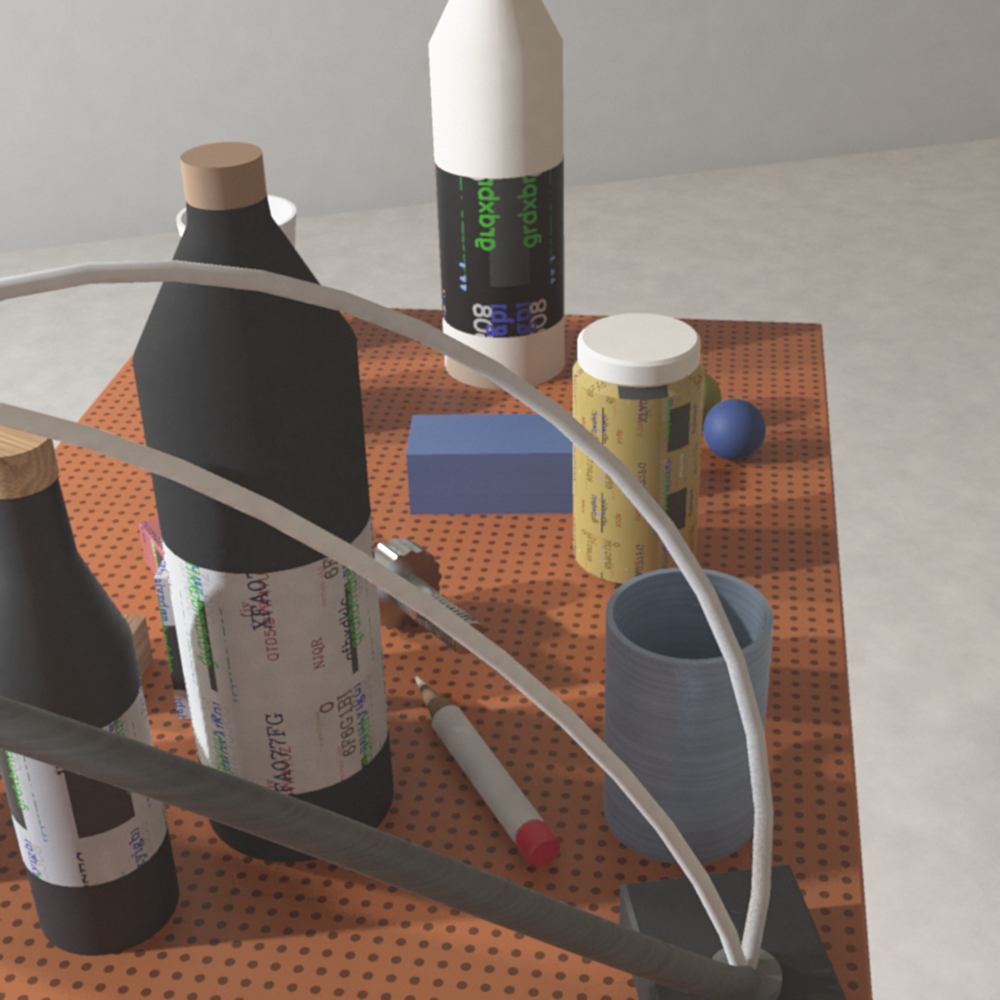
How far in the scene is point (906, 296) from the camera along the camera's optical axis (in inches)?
116.57

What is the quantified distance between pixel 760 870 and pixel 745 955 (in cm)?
3.3

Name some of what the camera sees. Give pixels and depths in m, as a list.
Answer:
- mug (682,711): 0.630 m
- marker (491,780): 0.702 m

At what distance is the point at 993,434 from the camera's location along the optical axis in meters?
2.475

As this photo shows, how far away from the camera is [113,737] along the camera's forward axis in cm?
39.7

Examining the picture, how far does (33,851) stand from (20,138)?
2848mm

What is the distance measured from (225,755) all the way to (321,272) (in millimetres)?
2569

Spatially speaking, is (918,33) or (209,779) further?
(918,33)

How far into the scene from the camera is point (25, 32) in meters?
3.090

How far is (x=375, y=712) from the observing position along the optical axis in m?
0.672

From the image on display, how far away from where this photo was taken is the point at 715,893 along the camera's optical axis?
1.788ft

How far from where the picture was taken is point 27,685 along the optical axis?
0.566 m

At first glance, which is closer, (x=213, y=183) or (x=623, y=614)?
(x=213, y=183)

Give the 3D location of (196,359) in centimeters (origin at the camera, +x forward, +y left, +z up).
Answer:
(56.3, 11.2, 5.2)

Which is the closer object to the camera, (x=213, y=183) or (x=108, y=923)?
(x=213, y=183)

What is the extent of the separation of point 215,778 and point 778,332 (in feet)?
2.710

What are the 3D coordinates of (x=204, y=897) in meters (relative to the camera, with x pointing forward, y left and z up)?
(0.664, 0.129, -0.174)

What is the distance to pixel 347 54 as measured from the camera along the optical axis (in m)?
3.276
